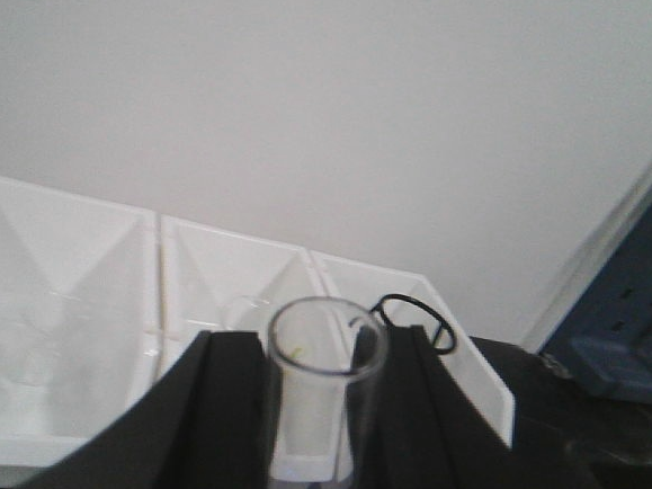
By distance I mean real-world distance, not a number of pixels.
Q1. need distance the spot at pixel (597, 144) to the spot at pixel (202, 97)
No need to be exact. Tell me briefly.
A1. Roughly 483 mm.

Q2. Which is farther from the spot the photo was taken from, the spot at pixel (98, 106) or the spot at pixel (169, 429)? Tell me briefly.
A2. The spot at pixel (98, 106), by depth.

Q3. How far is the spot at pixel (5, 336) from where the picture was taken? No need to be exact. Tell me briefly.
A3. Depth: 401 mm.

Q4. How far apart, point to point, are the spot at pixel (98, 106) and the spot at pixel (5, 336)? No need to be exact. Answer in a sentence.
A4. I get 216 mm.

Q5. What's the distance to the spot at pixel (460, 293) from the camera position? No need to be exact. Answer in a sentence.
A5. Its depth is about 768 mm.

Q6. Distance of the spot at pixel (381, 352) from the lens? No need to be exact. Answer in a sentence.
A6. That's 99 mm.

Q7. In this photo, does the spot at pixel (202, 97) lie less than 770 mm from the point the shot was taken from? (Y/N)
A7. Y.

